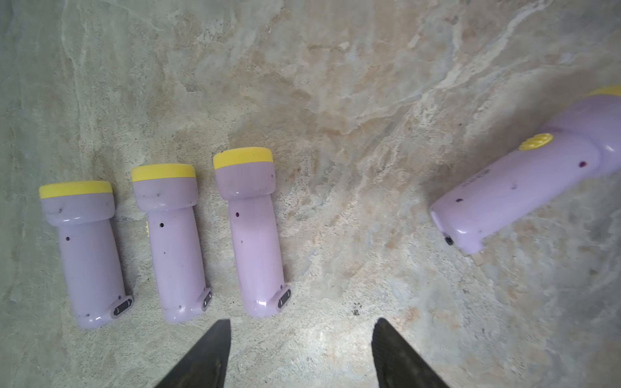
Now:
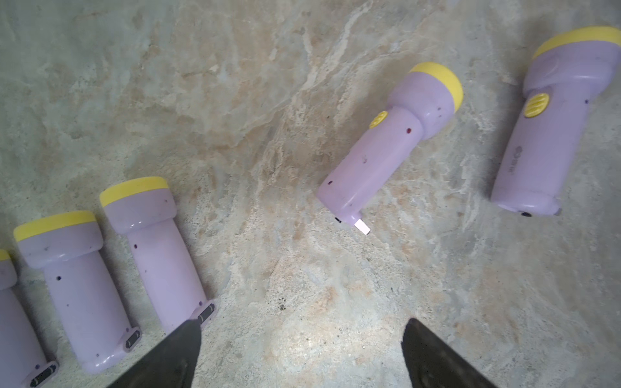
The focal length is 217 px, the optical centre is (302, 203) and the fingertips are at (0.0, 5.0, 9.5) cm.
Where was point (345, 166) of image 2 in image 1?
[481, 186]
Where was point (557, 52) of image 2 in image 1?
out of view
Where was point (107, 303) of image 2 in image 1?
[194, 259]
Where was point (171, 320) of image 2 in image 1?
[255, 296]
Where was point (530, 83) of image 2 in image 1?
out of view
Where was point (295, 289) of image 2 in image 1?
[374, 298]
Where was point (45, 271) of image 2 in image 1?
[149, 215]
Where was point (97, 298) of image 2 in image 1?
[187, 253]
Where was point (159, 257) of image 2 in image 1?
[254, 231]
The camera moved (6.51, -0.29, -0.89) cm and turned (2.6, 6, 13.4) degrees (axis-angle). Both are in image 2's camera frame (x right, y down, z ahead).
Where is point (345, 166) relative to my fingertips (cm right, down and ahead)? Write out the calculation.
Match in image 1: (481, 186)
Lens distortion: small
Corrected for the turn = (481, 186) rotated by (-2.6, -6, -13.4) degrees = (438, 161)
Parallax in x = 438 - 345 = 93 px
Pixels from centre = 438 - 302 = 136 px
Depth = (focal length * move right - pixels from centre * move ahead) / parallax = (217 * 6.51 - 136 * (-0.89)) / 93 = (1412.67 - (-121.04)) / 93 = 1533.71 / 93 = 16.5 cm
Right of the camera ~ 3.3 cm
Down from the camera ~ -2.6 cm
From the fingertips = (right, down, depth) - fingertips = (3.3, -2.6, 16.5) - (0.0, 5.0, 9.5) = (3.3, -7.6, 7.0) cm
Between the fingers? no
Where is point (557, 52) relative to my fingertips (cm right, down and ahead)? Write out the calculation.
Match in image 1: out of view, so can't triangulate
Depth ~ 16.0 cm
Right of the camera ~ 18.8 cm
Down from the camera ~ -10.4 cm
From the fingertips = (right, down, depth) - fingertips = (18.8, -10.4, 16.0) - (0.0, 5.0, 9.5) = (18.8, -15.4, 6.5) cm
Between the fingers? no
